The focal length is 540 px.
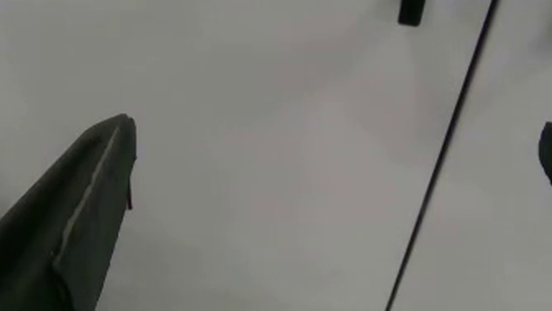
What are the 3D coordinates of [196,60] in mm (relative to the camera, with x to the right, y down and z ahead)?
(-50, -60, 342)

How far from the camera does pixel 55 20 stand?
1.153 feet

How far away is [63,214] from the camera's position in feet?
0.31

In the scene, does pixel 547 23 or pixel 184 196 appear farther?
pixel 184 196

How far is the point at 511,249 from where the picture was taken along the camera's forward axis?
1.265ft

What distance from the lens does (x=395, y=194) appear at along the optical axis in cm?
37.8

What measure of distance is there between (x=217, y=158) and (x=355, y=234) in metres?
0.12

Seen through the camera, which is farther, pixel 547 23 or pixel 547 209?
pixel 547 209

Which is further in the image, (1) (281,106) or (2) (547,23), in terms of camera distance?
(1) (281,106)

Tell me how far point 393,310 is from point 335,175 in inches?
6.81

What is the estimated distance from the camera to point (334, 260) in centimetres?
45.2

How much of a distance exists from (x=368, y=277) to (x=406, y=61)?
219 mm

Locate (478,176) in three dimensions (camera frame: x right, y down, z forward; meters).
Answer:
(0.133, 0.014, 0.346)

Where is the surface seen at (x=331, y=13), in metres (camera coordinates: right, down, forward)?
(0.030, -0.078, 0.294)

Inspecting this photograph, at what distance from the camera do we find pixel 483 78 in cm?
29.5

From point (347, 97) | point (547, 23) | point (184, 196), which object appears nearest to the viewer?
point (547, 23)

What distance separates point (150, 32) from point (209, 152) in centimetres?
10.1

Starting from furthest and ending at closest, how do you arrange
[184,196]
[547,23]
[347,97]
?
1. [184,196]
2. [347,97]
3. [547,23]

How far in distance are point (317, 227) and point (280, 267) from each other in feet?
0.24

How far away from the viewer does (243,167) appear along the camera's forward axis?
0.40 meters

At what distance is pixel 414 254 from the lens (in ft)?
1.37

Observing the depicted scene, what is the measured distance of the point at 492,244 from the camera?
387 millimetres

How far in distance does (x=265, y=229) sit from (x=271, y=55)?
0.17 meters
